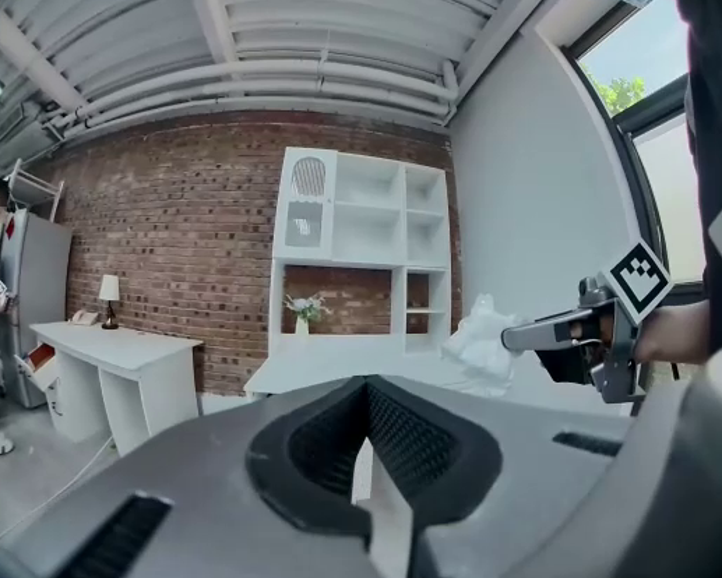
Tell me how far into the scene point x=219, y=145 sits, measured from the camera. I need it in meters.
It's roughly 1.248 meters from the lens.
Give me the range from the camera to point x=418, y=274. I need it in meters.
Looks like 1.456 meters.
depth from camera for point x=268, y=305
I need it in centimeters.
It's about 132.1 centimeters away.
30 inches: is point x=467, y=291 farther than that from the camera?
Yes.
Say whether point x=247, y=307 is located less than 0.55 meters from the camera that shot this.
No.
